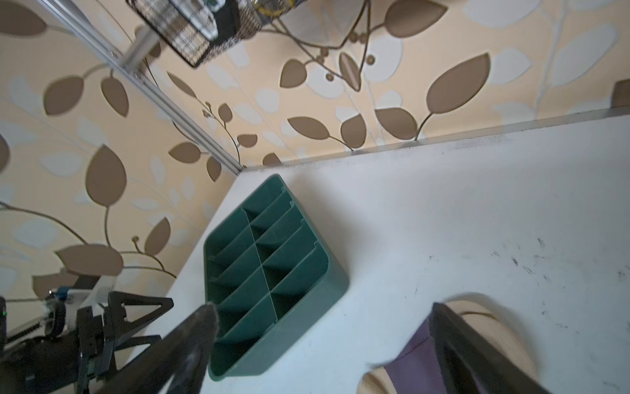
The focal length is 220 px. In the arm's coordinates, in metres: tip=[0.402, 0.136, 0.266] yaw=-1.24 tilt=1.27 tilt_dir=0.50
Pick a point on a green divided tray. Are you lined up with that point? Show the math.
Green divided tray: at (307, 324)
Where the gripper would land, going straight down: (424, 379)
Gap right in the image: about -0.153 m
Gap up in the image: about 0.071 m
Image right, in the arm's axes = (cos(yaw), sin(yaw)) = (cos(-1.24), sin(-1.24)) = (0.325, -0.946)
Image up, in the arm's axes = (-sin(yaw), cos(yaw)) = (0.946, 0.325)
Move = gap right * image right + gap up * image up = -0.153 * (0.325, -0.946) + 0.071 * (0.946, 0.325) = (0.017, 0.168) m
Goal = tip + move = (0.402, 0.136) + (0.017, 0.168) = (0.419, 0.304) m
Length of the move = sqrt(0.017^2 + 0.168^2) = 0.169 m
Lined up (within 0.02 m)? 0.169 >= 0.02, so no
